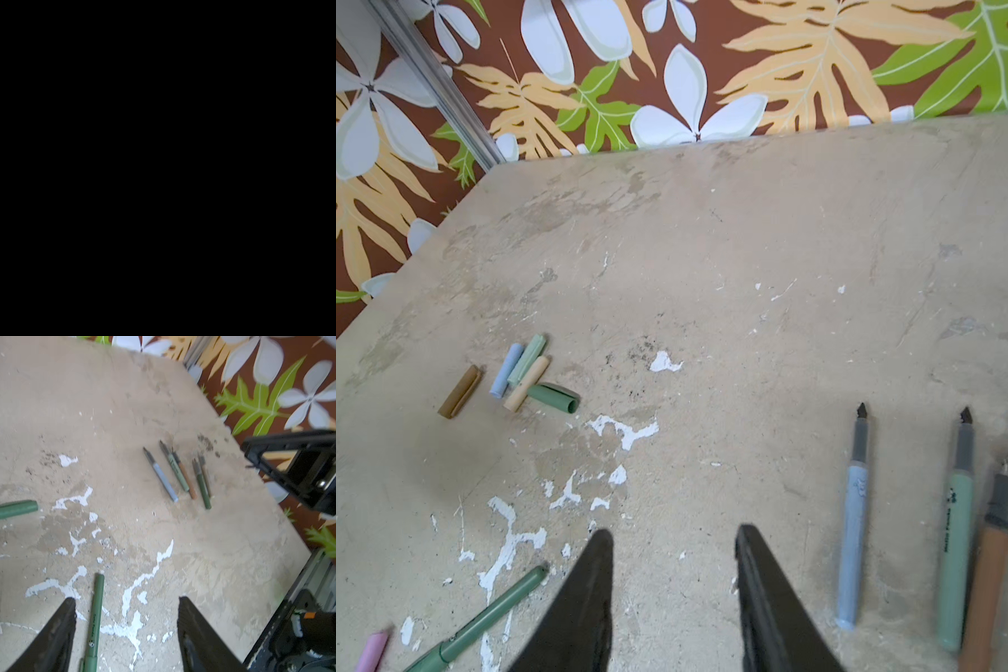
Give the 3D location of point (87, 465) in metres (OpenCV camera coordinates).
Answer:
(-0.134, -0.060, 0.293)

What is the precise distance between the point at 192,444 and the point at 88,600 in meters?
0.409

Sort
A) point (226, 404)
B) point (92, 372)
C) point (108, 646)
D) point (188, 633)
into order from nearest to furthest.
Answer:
point (188, 633)
point (108, 646)
point (92, 372)
point (226, 404)

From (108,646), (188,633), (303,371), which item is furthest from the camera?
(303,371)

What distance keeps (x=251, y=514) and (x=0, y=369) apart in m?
0.591

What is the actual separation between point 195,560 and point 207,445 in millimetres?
318

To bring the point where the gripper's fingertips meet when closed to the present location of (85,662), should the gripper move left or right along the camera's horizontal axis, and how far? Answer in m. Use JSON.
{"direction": "left", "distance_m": 0.066}

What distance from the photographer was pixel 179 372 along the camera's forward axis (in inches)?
25.72

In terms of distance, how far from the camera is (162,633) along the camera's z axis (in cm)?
26.0

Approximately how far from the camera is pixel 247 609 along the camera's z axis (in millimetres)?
374

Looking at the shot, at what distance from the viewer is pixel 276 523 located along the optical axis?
0.569m

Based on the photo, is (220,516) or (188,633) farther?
(220,516)

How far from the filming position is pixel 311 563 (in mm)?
572

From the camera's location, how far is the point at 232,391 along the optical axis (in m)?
0.702

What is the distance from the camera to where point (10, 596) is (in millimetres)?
171

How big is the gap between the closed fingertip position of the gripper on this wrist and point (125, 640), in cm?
17.6

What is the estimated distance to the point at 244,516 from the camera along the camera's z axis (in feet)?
1.624

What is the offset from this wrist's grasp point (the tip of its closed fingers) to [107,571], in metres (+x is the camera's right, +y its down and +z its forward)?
(-0.062, 0.036, 0.154)

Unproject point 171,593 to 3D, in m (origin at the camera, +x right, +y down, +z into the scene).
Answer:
(0.001, 0.126, 0.293)

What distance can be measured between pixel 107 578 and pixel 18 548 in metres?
0.115

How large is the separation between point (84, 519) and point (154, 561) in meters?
0.124

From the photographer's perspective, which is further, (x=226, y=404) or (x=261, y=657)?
(x=226, y=404)

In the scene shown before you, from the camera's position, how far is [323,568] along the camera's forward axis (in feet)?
1.957

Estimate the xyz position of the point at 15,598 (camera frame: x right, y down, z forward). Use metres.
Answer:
(-0.163, 0.096, 0.173)

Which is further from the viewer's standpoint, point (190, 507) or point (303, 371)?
point (303, 371)

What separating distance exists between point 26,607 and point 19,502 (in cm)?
11.6

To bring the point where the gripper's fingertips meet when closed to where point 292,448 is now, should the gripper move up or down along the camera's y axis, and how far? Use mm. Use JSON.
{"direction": "up", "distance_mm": 99}
